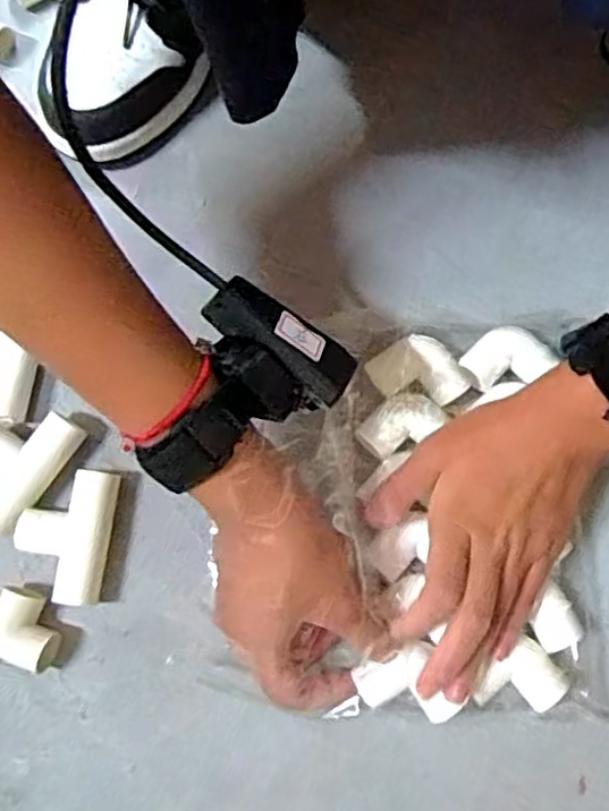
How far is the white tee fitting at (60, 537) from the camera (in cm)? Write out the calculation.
Endpoints: (79, 469), (78, 606)
Real span ~ 7.5 cm
Span in pixels = sqrt((79 - 78)**2 + (606 - 469)**2) = 137 px
Focal length ~ 730 px
Distance = focal length * real span / span in pixels = 730 * 7.5 / 137 = 40.0 cm
